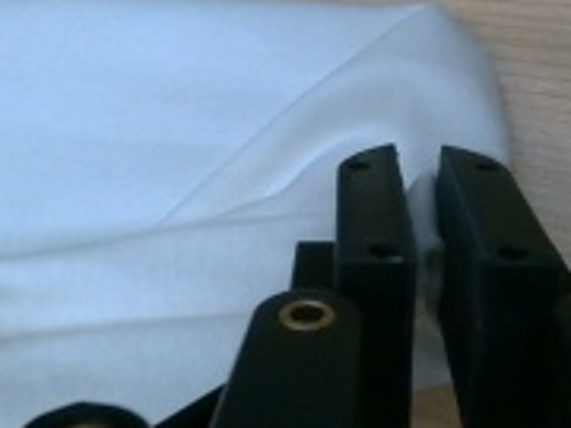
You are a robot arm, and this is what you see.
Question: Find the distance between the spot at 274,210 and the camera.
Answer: 11.4 cm.

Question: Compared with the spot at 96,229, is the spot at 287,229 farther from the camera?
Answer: No.

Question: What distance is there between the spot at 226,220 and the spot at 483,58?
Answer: 5.7 cm.

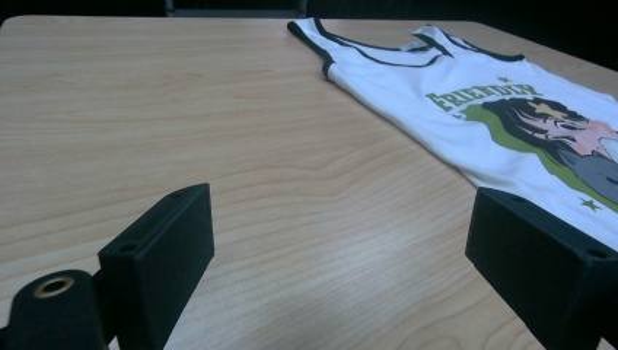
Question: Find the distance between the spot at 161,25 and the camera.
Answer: 39.4 cm.

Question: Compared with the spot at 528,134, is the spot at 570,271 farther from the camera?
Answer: No.

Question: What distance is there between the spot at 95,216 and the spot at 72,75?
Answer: 17.8 cm.

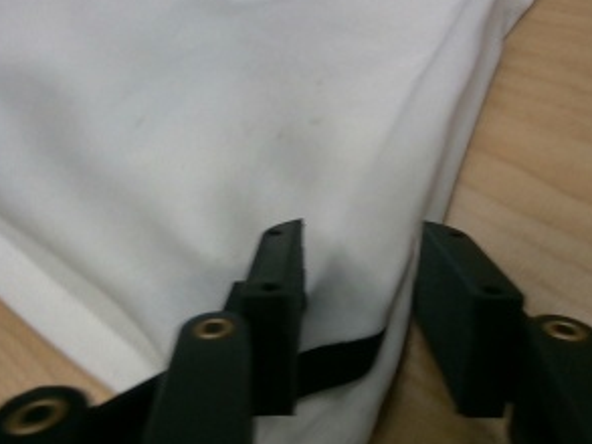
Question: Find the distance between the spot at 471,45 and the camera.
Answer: 13.7 cm.

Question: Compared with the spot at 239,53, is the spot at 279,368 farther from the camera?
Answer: No.

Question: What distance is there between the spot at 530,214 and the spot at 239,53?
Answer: 12.2 cm.

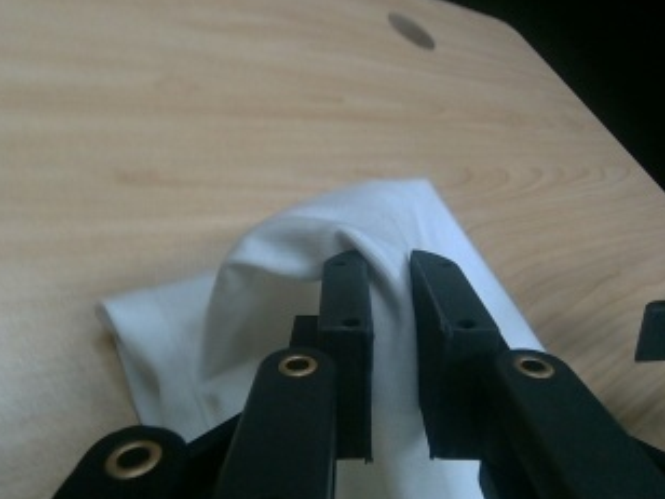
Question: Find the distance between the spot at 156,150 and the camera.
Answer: 19.1 cm.

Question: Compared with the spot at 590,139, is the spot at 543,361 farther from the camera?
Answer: No.

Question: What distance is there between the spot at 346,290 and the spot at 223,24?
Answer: 23.8 cm.

